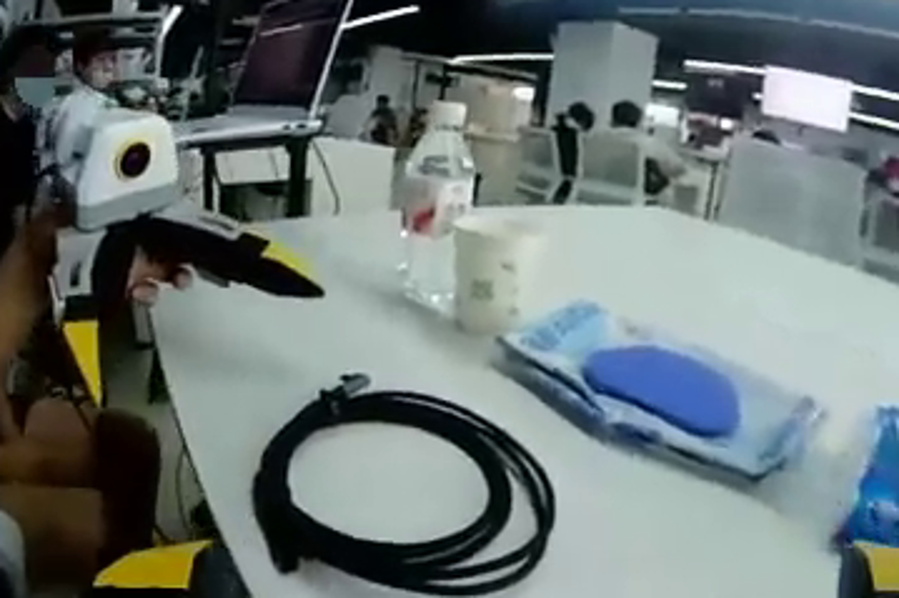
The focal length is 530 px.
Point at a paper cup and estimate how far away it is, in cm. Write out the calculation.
Location: (499, 251)
Opposite edges: (457, 275), (534, 275)
Apparent span = 534 - 457 = 77 px
Physical span ≈ 6.0 cm
Depth = focal length × physical span / apparent span = 530 × 6.0 / 77 = 41.3 cm
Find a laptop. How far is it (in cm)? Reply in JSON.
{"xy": [291, 46], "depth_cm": 76.6}
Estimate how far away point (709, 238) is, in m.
1.00
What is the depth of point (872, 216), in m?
2.32
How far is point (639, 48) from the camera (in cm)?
486.9
